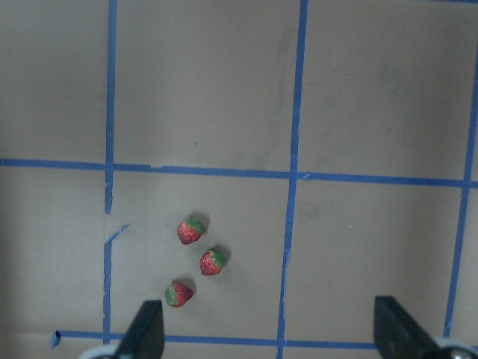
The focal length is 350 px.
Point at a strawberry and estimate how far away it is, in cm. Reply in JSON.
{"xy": [190, 231], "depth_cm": 43.8}
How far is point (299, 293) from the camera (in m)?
0.479
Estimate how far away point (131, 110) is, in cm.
44.5
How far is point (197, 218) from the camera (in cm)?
46.5
